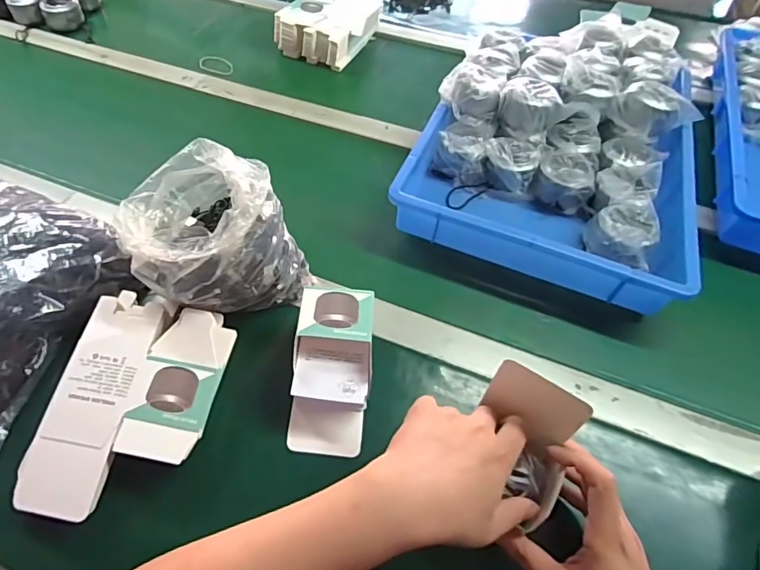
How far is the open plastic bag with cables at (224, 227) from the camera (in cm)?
56.7
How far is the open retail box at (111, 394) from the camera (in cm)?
49.9
